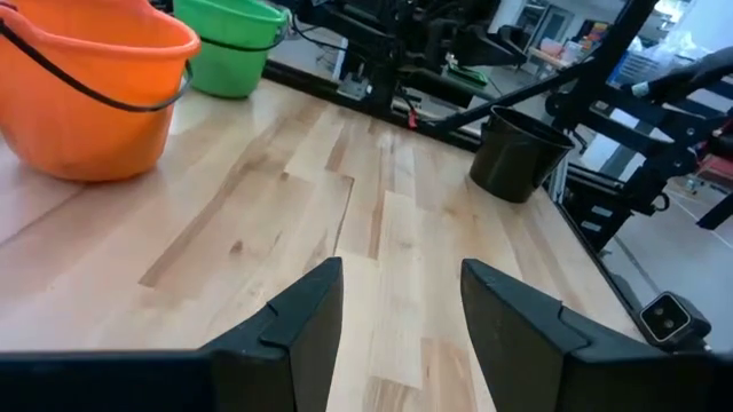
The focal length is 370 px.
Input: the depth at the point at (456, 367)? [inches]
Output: 11.7
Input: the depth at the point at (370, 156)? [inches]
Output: 22.9
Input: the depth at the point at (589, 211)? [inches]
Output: 31.7
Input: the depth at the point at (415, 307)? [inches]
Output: 13.4
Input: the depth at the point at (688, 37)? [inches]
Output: 85.0
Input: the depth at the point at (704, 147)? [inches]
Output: 28.8
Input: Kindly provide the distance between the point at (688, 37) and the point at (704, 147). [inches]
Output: 81.4
